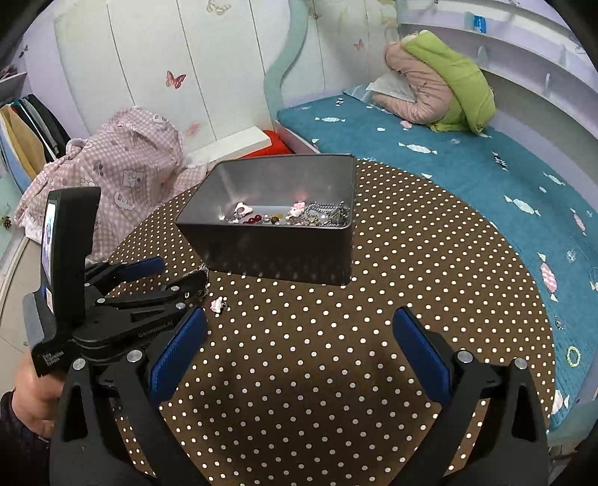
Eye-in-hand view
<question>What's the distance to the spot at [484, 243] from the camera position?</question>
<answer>About 18.2 centimetres.</answer>
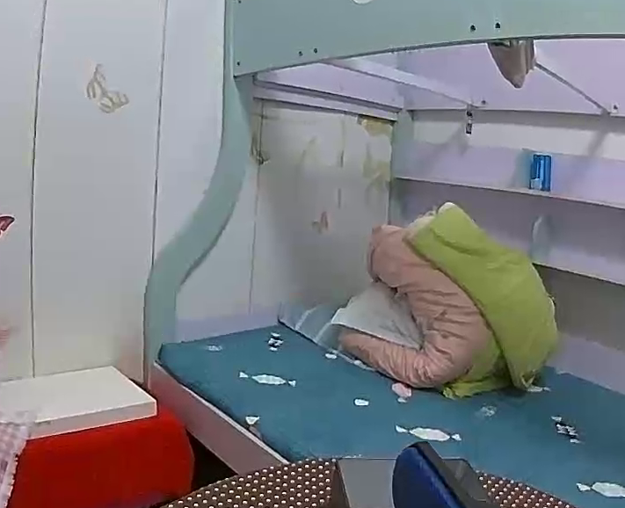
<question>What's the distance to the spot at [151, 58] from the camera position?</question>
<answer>About 156.7 centimetres.</answer>
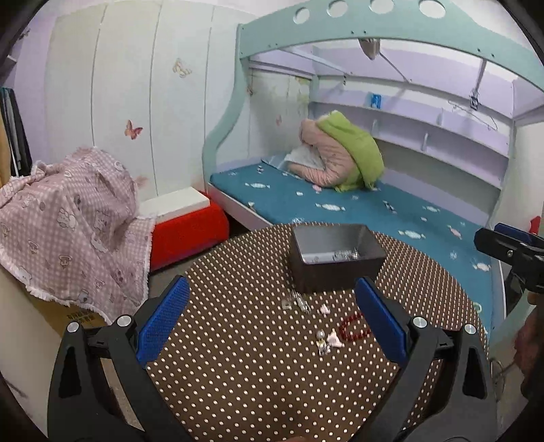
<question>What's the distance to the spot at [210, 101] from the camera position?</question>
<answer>About 127.0 centimetres.</answer>
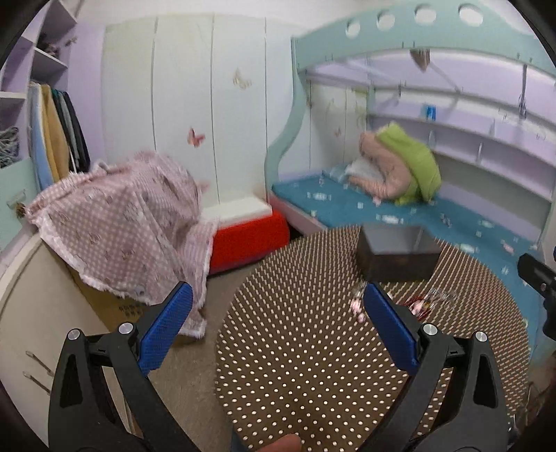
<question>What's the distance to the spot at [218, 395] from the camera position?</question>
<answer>About 17.6 centimetres.</answer>
